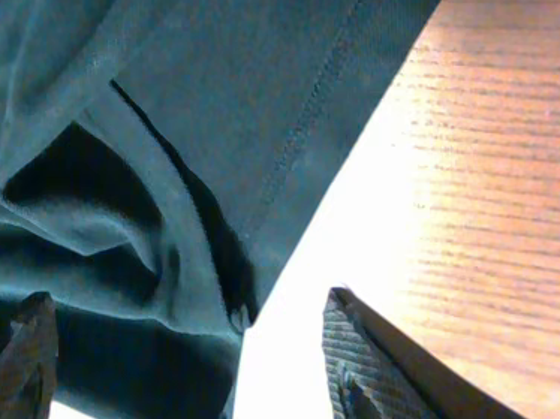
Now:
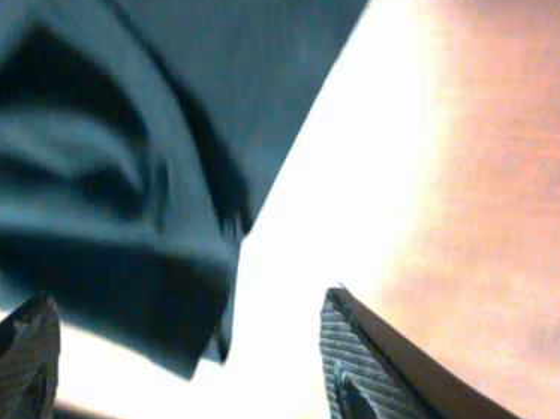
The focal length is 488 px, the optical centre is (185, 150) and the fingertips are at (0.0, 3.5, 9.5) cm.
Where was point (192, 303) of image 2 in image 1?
[196, 390]
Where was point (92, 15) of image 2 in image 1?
[119, 121]
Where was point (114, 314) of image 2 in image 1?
[120, 401]
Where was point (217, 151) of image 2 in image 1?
[227, 244]
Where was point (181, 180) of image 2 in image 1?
[192, 268]
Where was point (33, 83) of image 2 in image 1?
[62, 173]
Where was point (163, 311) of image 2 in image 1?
[168, 399]
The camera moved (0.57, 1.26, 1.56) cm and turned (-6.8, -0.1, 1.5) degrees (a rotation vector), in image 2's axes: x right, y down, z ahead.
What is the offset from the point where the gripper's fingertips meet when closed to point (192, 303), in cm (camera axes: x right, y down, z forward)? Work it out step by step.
Same point in image 1: (196, 390)
Lens distortion: small, but the parallax is too slight for a reliable depth
Estimated depth: about 22.6 cm
Right of the camera = (x - centre x) * depth / focal length = (192 - 185) * 22.6 / 488 = 0.3 cm
Down from the camera = (y - centre y) * depth / focal length = (303 - 150) * 22.6 / 488 = 7.1 cm
Offset = (right, down, depth) - fingertips = (0.3, 7.1, 22.6) - (0.0, 3.5, 9.5) = (0.3, 3.6, 13.1) cm
Between the fingers? no
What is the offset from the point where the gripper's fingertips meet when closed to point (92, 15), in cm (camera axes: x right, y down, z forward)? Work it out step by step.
Same point in image 1: (119, 121)
Lens distortion: small
Corrected for the turn = (119, 121) rotated by (6.8, 0.1, -1.5) degrees = (117, 64)
Disparity in y = 64 - 15 = 49 px
Pixels from centre = 64 - 150 = -86 px
Depth = (focal length * move down - pixels from centre * move ahead) / disparity = (488 * 1.26 - (-86) * 1.56) / 49 = (614.88 - (-134.16)) / 49 = 749.04 / 49 = 15.3 cm
Right of the camera = (x - centre x) * depth / focal length = (92 - 185) * 15.3 / 488 = -2.9 cm
Down from the camera = (y - centre y) * depth / focal length = (15 - 150) * 15.3 / 488 = -4.2 cm
Offset = (right, down, depth) - fingertips = (-2.9, -4.2, 15.3) - (0.0, 3.5, 9.5) = (-2.9, -7.7, 5.8) cm
Between the fingers? no
